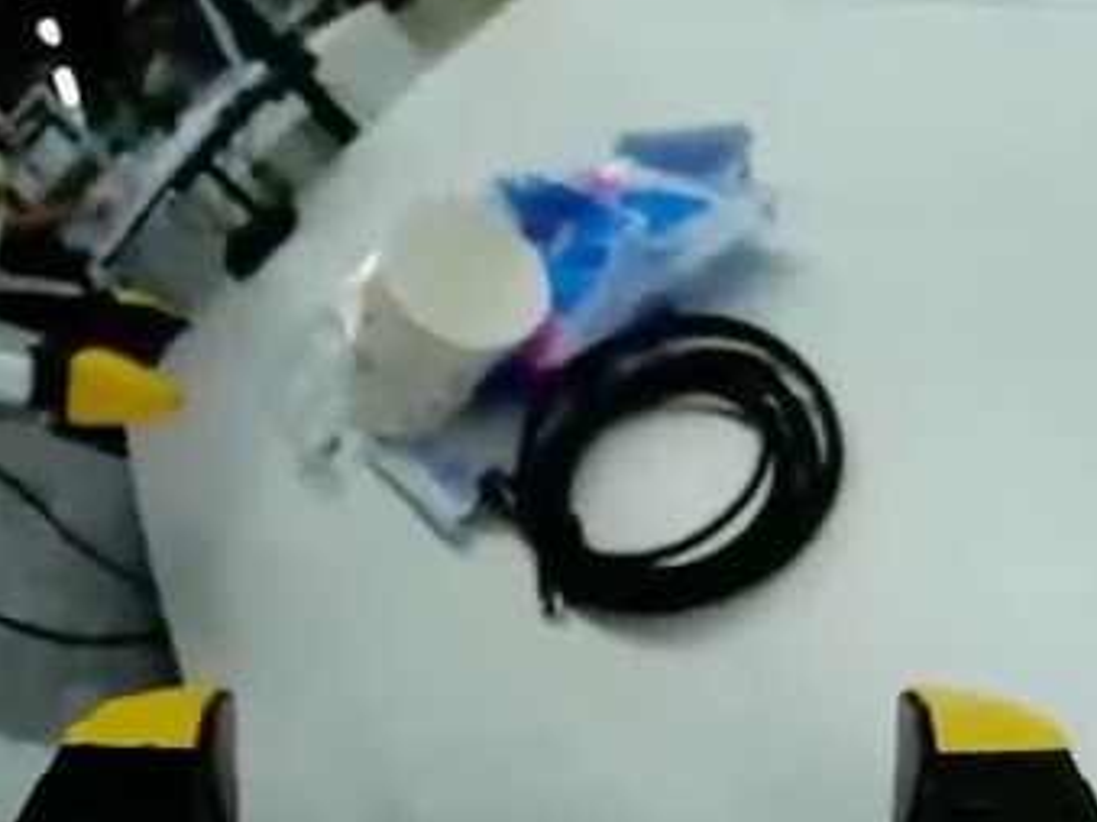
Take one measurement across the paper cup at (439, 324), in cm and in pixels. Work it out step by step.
Real size ≈ 5.4 cm
Edges: (375, 260), (485, 370)
Apparent size = sqrt((485 - 375)^2 + (370 - 260)^2) = 156 px
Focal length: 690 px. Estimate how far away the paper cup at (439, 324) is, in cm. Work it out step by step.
Distance from the camera = focal length * real size / apparent size = 690 * 5.4 / 156 = 23.9 cm
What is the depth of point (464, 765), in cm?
20.1
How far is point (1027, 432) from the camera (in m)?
0.17
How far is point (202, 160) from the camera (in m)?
0.64
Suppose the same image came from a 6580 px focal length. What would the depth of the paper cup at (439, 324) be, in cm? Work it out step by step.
Distance from the camera = focal length * real size / apparent size = 6580 * 5.4 / 156 = 227.8 cm
